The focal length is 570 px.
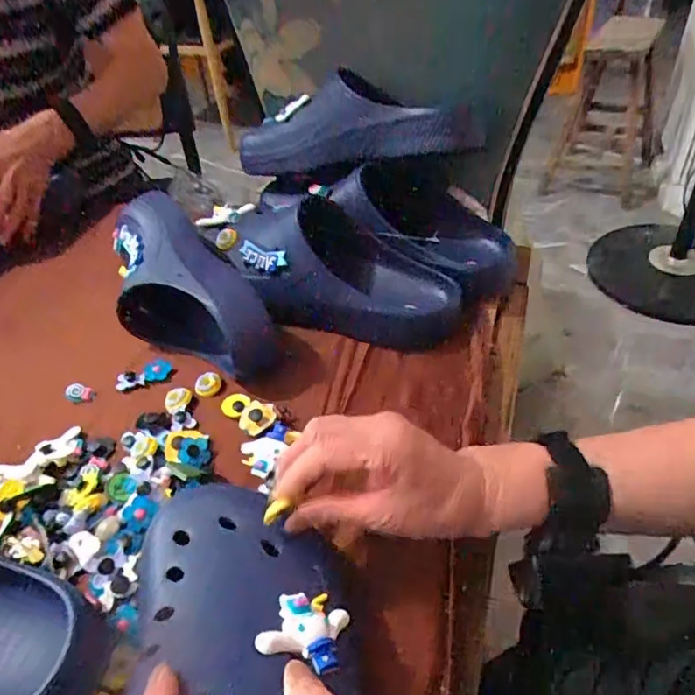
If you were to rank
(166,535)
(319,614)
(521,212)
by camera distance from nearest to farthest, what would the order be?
(319,614) → (166,535) → (521,212)

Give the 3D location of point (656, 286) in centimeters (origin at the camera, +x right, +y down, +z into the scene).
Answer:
(75.8, -14.9, 139.8)

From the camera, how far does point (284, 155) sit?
603 millimetres

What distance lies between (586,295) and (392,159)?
100.1 cm

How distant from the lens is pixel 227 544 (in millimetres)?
339

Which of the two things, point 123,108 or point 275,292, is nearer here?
point 275,292

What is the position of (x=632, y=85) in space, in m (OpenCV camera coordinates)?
(0.885, -0.815, 1.772)

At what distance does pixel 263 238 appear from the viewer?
0.557 m

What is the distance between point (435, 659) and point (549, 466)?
134 millimetres

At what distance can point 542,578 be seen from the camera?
348 millimetres

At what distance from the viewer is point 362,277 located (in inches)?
21.23

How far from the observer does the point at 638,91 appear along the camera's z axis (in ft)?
5.942

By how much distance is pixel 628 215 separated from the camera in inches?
62.43

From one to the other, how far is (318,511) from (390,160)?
0.366 metres

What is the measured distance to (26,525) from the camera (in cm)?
40.0

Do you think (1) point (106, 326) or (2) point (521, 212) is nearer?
(1) point (106, 326)

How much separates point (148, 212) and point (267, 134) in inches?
6.21

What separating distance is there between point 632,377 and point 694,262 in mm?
384

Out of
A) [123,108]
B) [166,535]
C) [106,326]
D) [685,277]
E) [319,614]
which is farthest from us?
[685,277]

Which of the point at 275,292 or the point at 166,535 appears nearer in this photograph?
the point at 166,535

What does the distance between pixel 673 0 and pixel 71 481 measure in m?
2.777

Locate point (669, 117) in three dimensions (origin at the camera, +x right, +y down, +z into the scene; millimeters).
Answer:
(1027, -734, 1822)

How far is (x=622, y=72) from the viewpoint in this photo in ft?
5.576
